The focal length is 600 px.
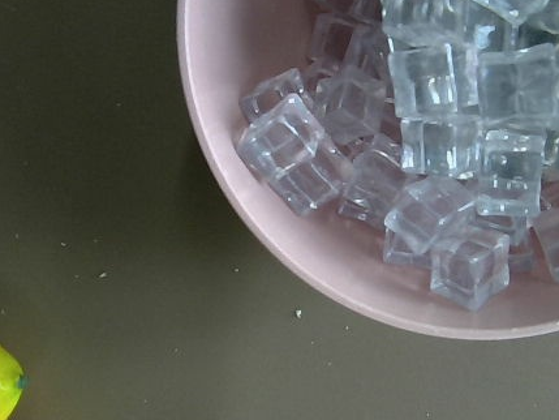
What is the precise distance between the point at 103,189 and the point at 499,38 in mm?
197

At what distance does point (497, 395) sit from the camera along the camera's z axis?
12.05 inches

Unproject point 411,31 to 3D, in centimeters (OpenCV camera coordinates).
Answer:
(4.5, -6.1, 20.6)

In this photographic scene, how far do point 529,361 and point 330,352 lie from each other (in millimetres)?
103

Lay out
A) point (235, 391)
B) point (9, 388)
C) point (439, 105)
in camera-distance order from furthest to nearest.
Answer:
point (235, 391) > point (9, 388) > point (439, 105)

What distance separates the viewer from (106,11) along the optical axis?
0.30 m

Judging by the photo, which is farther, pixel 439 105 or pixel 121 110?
pixel 121 110

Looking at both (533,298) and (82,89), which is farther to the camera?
(82,89)

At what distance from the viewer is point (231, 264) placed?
1.002ft

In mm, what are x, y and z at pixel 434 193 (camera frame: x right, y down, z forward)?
(57, -6, 219)

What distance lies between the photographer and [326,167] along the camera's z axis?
0.24m

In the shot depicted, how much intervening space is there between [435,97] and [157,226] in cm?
15.9

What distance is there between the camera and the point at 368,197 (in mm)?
247

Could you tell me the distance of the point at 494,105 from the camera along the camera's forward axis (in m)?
0.20

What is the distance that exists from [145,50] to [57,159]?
6.9cm

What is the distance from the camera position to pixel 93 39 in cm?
29.7

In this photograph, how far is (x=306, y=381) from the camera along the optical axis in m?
0.31

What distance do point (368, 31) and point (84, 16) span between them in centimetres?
14.1

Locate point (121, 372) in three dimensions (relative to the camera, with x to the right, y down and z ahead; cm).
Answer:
(-8.1, 8.4, 31.4)

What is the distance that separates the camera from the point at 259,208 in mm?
213

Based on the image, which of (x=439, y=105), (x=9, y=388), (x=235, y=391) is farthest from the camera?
(x=235, y=391)

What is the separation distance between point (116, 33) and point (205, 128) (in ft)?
0.41

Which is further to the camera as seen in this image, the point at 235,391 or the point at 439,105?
the point at 235,391
